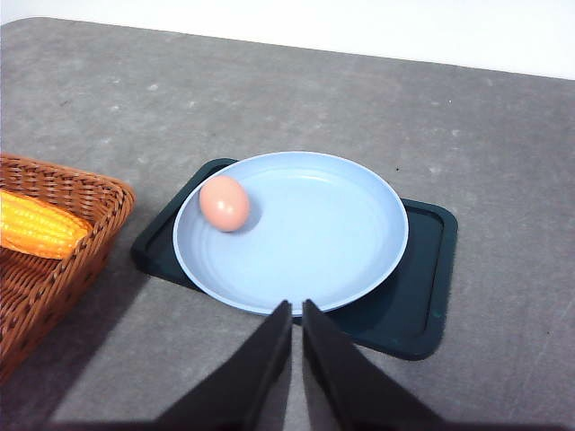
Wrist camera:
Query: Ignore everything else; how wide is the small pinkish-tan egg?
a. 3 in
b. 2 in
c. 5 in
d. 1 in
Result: b
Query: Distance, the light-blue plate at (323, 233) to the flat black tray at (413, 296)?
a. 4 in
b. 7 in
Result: a
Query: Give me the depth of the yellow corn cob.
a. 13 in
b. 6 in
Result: a
